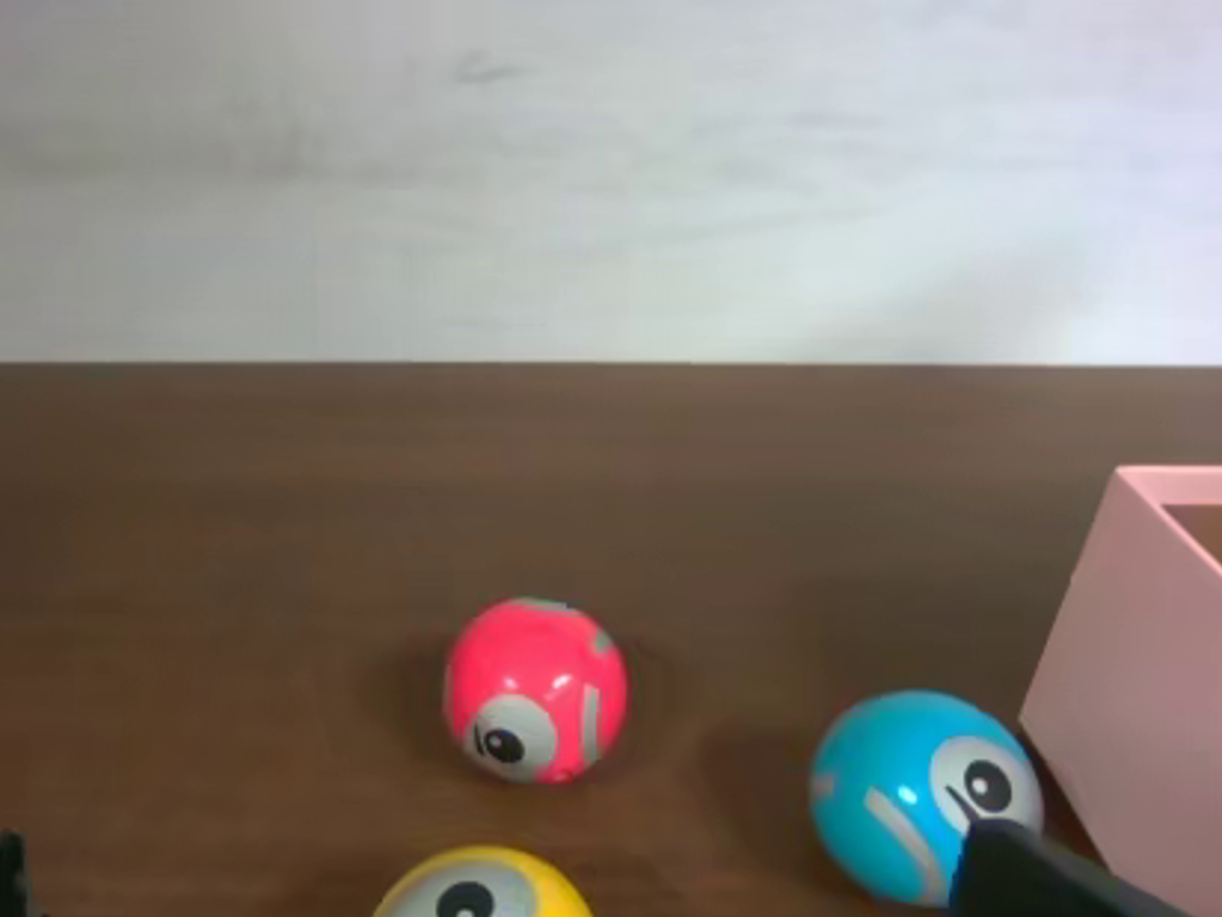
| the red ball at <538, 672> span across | 6cm. |
